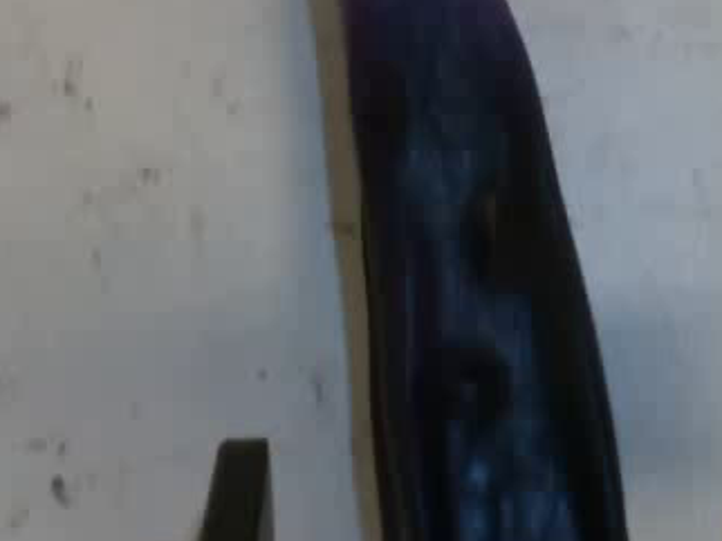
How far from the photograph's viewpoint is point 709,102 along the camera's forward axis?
9.75 inches

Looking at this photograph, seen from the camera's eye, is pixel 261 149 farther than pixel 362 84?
Yes

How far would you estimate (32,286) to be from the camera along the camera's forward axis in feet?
0.802

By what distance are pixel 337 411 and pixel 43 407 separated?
0.052m

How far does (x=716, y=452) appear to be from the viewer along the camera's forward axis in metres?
0.239

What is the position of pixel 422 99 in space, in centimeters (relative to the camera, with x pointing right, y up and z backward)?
(0.9, 2.6, -20.4)

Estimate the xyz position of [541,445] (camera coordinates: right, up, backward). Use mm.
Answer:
(25, -25, -192)

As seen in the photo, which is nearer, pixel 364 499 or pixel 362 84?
pixel 362 84

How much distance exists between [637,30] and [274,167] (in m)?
0.071

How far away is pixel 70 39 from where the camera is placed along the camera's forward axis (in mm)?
251

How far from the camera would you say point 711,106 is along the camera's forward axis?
0.812 feet

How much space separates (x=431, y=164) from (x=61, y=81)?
0.084m

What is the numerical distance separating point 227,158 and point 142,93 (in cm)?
2.0

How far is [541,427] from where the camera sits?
19.3cm

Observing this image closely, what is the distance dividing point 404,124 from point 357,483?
6.9cm

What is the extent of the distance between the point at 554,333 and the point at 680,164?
6.4 centimetres

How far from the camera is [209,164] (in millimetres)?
247

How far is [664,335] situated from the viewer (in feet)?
0.793

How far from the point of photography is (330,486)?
0.785 feet

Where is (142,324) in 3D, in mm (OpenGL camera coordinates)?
(-39, -10, -243)

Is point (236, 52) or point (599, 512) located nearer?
point (599, 512)
